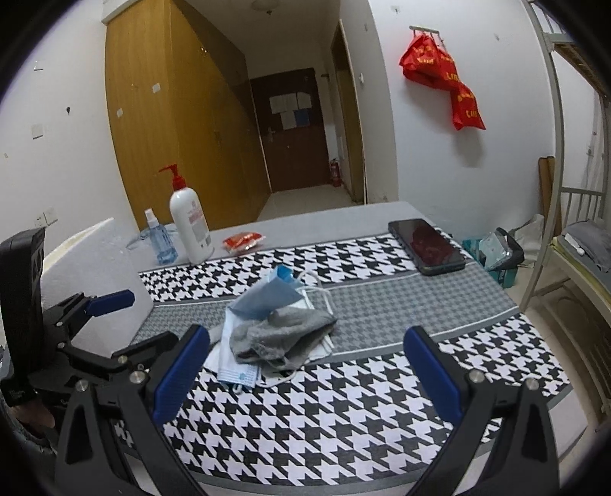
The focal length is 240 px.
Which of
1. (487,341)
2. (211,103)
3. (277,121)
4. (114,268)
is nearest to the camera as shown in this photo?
(487,341)

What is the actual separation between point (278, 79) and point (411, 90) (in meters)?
2.95

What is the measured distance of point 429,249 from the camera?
0.32 m

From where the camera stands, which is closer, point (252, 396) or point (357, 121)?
point (252, 396)

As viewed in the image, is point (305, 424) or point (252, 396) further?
point (252, 396)

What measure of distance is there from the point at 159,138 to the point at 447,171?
6.025 ft

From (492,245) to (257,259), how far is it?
1532mm

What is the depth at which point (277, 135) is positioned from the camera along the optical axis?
340.3cm

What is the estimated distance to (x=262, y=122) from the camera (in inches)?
129.32

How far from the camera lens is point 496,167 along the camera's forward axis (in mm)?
1096

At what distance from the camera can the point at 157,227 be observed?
43.1 cm

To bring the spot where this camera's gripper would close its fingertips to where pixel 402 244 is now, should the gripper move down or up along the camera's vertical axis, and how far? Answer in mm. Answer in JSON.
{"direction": "up", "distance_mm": 61}

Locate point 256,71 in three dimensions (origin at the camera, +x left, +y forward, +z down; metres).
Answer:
(0.802, 2.815, -3.039)

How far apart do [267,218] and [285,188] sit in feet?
4.08

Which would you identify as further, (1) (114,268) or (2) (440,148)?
(2) (440,148)

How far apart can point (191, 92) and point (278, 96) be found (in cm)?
229.1

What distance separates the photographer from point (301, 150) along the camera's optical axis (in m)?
3.54

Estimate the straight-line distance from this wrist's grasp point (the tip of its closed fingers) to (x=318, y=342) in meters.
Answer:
0.10

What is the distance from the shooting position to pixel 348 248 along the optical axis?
38.6 cm

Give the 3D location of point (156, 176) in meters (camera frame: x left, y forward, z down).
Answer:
(1.023, 1.293, -0.571)

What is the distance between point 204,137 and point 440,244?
6.108ft

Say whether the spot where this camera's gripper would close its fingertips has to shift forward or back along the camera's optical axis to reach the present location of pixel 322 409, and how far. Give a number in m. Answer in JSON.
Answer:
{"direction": "forward", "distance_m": 0.036}

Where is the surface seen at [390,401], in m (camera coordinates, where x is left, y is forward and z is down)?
(-0.070, 0.159, 0.117)

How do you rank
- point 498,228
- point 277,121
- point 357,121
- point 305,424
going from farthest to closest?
point 277,121 → point 357,121 → point 498,228 → point 305,424

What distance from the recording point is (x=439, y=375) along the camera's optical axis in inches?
2.80

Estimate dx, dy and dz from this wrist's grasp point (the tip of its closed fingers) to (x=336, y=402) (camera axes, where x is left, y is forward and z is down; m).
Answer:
(-0.025, 0.040, 0.084)

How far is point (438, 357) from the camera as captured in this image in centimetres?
7.8
